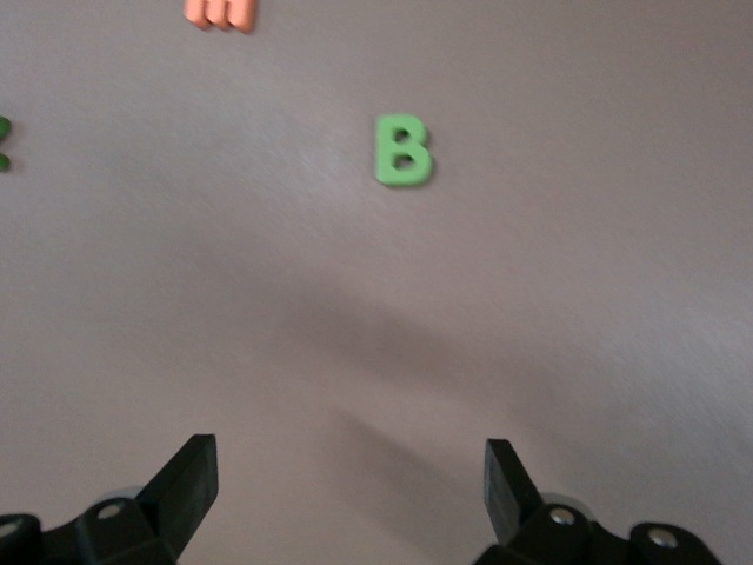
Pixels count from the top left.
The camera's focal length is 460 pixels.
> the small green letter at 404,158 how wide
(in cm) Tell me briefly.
The physical width of the small green letter at 404,158 comes out to 2.4cm.
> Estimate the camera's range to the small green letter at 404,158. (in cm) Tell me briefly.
From the lens, the small green letter at 404,158 is about 21.5cm away.
